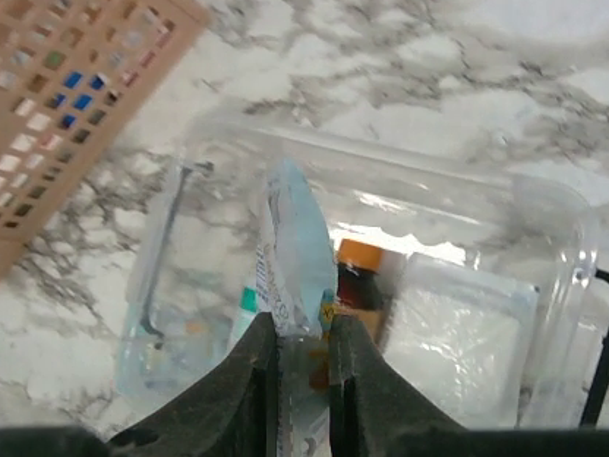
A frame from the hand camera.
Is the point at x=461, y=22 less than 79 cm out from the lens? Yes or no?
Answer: yes
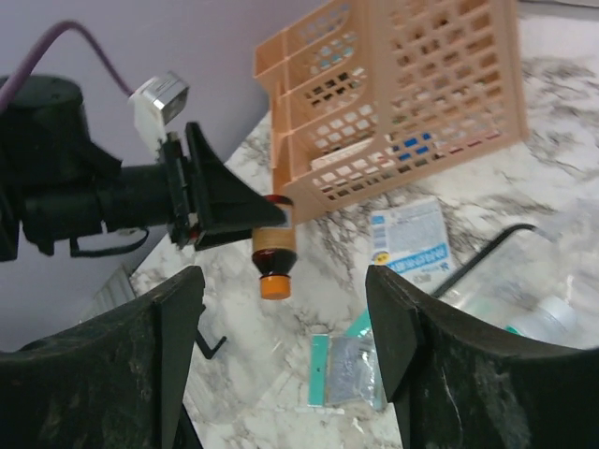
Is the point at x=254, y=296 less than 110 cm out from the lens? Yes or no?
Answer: yes
